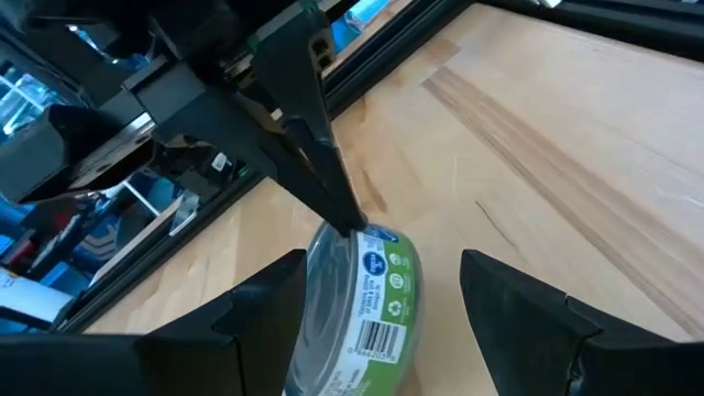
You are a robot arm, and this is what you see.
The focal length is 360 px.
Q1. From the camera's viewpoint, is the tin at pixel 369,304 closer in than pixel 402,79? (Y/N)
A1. Y

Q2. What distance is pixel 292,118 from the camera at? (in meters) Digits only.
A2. 0.130

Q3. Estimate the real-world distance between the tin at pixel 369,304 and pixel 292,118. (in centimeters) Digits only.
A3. 7.3

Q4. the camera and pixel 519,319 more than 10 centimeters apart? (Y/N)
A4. N

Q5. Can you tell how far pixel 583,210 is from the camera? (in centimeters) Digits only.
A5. 15.7

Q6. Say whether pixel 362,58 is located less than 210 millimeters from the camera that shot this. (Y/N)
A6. N

